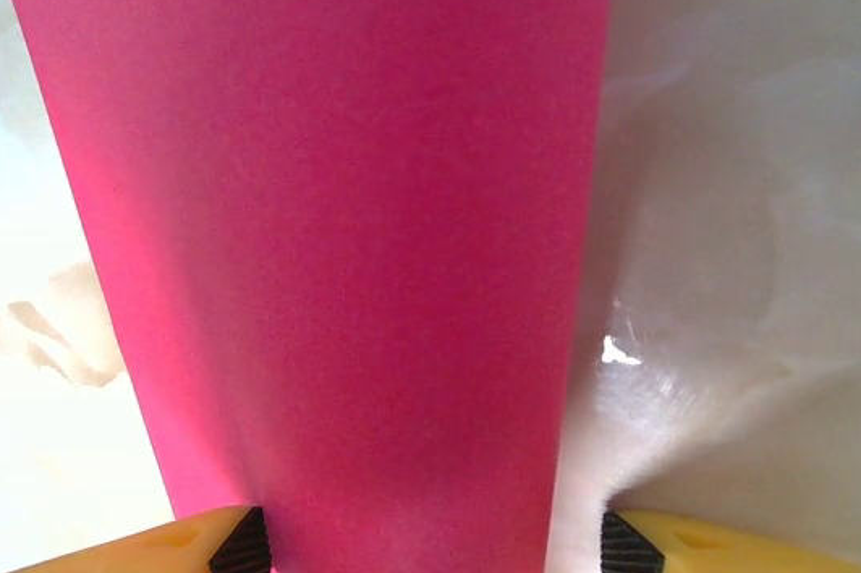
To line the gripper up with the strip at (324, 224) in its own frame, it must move 47 millimetres up.
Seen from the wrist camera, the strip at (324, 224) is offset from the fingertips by 14 millimetres left.
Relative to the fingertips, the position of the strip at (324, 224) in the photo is higher.
